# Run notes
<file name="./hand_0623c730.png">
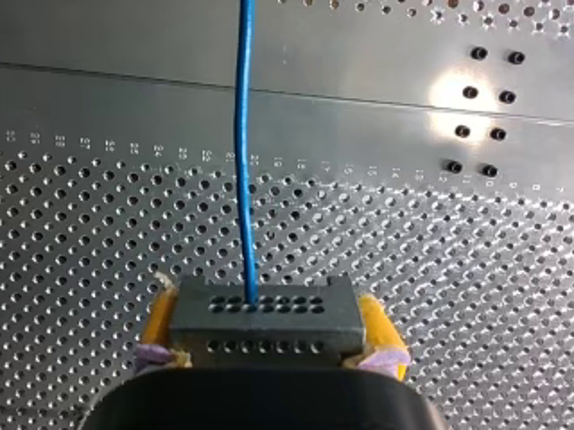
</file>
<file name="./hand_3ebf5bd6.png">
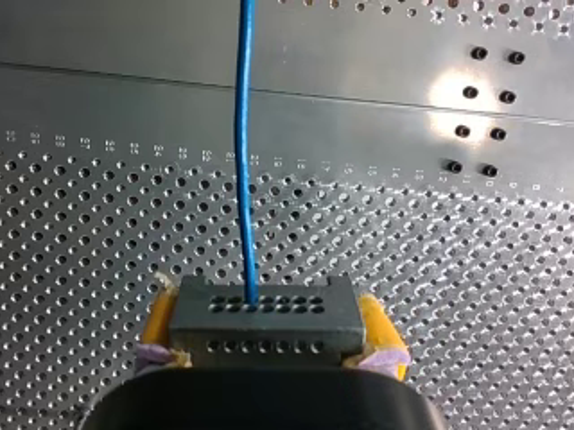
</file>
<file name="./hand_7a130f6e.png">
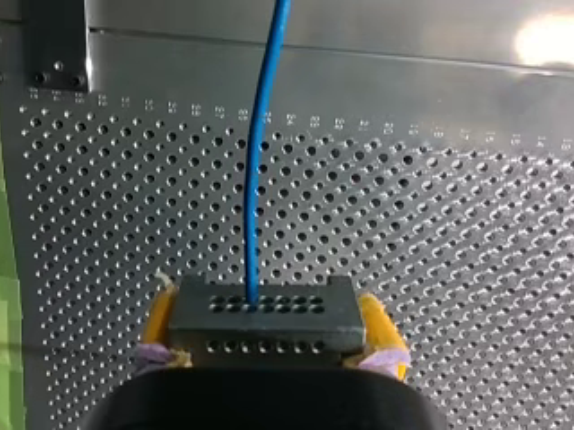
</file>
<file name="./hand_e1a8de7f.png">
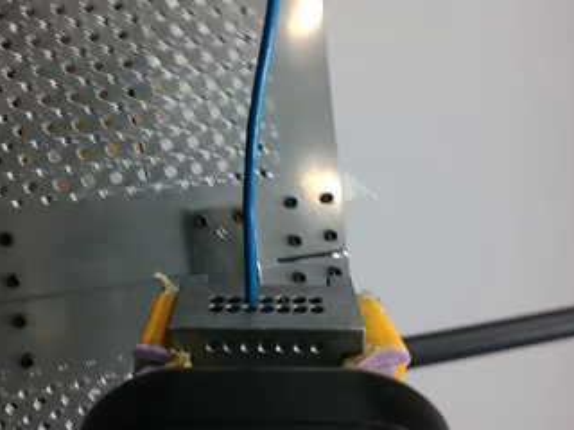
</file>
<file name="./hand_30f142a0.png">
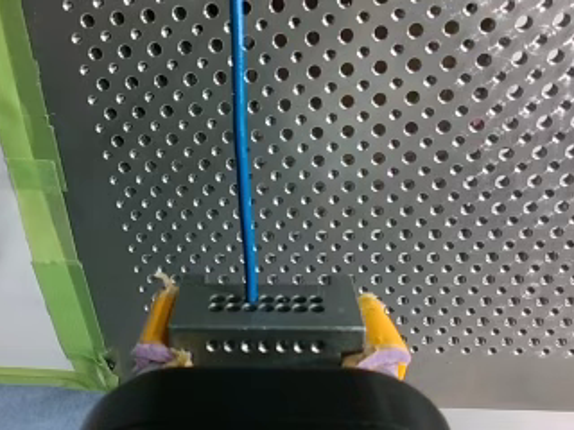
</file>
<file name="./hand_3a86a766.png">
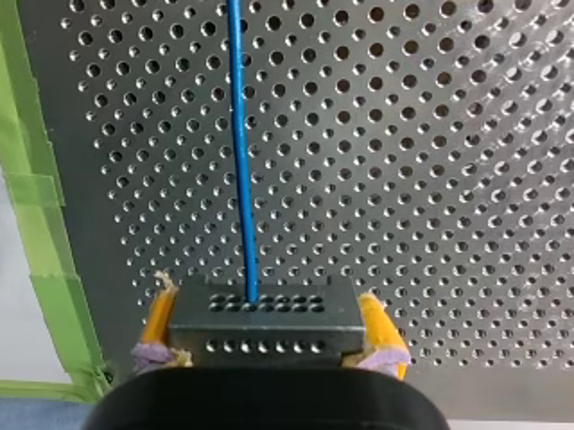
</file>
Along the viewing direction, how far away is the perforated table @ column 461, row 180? 0.366 meters.
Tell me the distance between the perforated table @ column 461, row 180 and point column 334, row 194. 0.084 meters.
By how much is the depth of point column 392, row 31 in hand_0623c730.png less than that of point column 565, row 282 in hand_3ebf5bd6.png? 0.069 meters.
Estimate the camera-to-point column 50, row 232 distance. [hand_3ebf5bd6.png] 0.457 meters.
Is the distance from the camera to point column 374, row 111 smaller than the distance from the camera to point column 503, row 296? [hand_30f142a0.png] Yes.
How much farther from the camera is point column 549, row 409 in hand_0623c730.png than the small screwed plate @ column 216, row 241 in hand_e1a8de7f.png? 0.127 meters.
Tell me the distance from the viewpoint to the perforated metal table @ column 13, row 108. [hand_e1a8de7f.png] 0.376 meters.
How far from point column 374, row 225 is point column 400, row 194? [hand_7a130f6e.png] 0.036 meters.
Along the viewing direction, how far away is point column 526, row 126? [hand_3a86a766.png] 0.347 meters.
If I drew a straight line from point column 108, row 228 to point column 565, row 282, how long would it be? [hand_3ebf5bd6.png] 0.408 meters.
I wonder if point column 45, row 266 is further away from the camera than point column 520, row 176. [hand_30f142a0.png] Yes.
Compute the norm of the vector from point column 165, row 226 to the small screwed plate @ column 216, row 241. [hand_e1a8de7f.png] 0.040 meters.
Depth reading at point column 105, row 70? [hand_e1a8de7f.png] 0.388 meters.
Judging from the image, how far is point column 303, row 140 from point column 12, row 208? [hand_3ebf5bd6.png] 0.255 meters.
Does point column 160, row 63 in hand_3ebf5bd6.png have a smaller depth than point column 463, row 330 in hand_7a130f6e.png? Yes.
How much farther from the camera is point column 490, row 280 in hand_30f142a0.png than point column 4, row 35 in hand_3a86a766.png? 0.066 meters.
